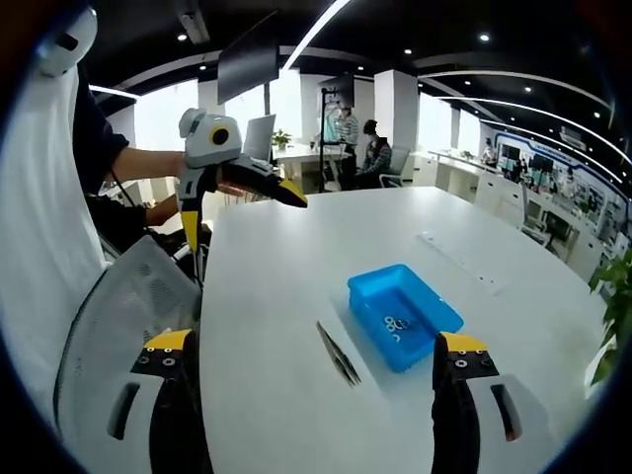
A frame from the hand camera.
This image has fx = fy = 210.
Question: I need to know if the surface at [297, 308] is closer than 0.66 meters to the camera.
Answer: yes

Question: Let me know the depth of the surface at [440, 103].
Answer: 3.88 meters from the camera.

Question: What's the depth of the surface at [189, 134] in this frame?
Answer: Estimated at 0.21 meters.

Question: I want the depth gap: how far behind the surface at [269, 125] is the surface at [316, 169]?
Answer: It's 2.09 meters deeper.

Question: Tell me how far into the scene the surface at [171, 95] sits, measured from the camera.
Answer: Somewhere near 2.66 meters.

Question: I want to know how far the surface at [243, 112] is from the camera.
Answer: I'd estimate 3.35 meters.

